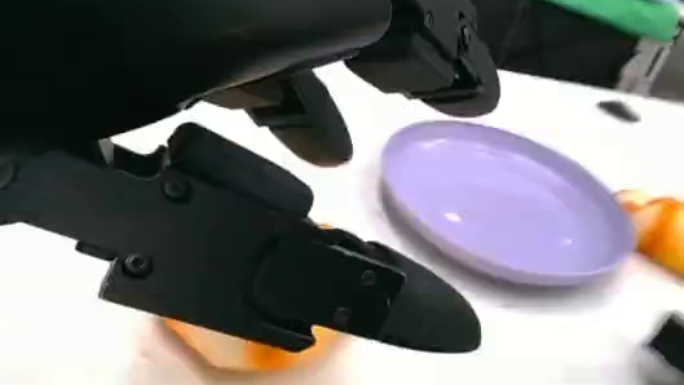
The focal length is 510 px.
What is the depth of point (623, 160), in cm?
56.2
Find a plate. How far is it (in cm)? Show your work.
Pixel: (510, 207)
Endpoints: (383, 157), (628, 254)
Span in the image = √((628 - 383)² + (254 - 157)²) = 264 px
Physical span ≈ 19.4 cm
Distance from the camera = focal length × physical span / span in the image = 510 × 19.4 / 264 = 37.5 cm
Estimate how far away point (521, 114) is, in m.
0.609
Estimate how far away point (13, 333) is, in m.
0.230
